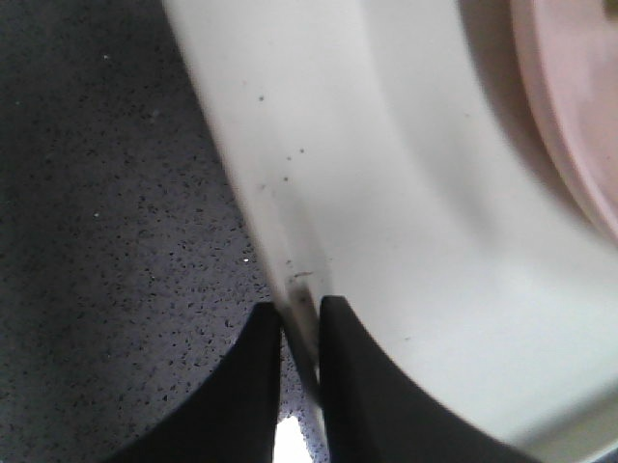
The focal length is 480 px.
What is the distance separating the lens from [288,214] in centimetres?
12.8

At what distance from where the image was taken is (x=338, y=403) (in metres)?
0.088

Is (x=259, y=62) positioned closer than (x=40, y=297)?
Yes

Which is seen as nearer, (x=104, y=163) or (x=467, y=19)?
(x=467, y=19)

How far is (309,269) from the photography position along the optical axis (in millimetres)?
128

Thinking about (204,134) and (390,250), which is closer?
(390,250)

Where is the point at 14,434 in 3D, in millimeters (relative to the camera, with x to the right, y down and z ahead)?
(-136, 108, 232)

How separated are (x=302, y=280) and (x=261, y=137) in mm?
41

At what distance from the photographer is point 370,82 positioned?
0.433 ft

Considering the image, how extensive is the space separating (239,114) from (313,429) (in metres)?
0.186

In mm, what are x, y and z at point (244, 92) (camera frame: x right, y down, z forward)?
(-14, -32, 131)

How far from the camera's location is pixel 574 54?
5.21 inches

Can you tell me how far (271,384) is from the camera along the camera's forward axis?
0.272 ft

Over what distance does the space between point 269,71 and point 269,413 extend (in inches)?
3.43

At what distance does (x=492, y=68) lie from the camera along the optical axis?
14.0 centimetres

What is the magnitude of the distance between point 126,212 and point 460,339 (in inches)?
6.99

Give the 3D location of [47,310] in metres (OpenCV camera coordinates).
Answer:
(-0.123, 0.050, 0.240)

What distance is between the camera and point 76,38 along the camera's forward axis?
0.249m

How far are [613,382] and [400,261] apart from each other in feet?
0.267

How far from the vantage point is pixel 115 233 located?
0.813 ft

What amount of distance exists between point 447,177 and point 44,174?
7.98 inches
